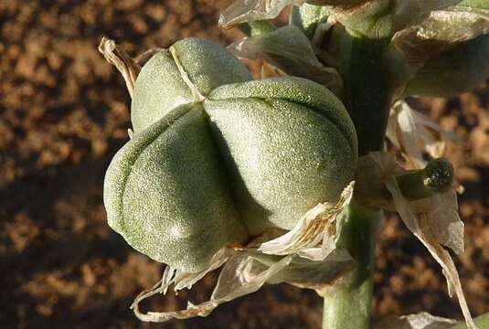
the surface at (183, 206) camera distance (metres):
0.067
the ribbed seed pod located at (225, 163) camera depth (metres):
0.069
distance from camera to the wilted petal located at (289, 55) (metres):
0.079
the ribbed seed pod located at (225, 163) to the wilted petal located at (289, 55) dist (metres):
0.013
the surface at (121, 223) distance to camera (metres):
0.069
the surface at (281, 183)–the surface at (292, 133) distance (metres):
0.003
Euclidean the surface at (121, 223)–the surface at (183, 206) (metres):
0.004
